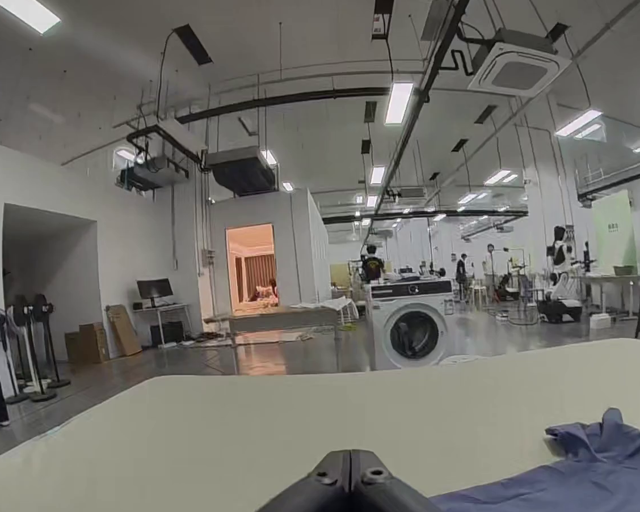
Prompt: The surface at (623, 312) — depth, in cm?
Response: That's 388.5 centimeters.

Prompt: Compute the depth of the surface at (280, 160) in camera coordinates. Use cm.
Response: 983.1 centimeters, roughly.

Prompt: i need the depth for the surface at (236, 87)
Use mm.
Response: It's 6165 millimeters away.

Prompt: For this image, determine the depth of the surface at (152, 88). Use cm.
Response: 578.9 centimeters, roughly.

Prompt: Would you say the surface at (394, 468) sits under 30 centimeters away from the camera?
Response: no

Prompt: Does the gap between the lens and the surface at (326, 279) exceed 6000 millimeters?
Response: yes

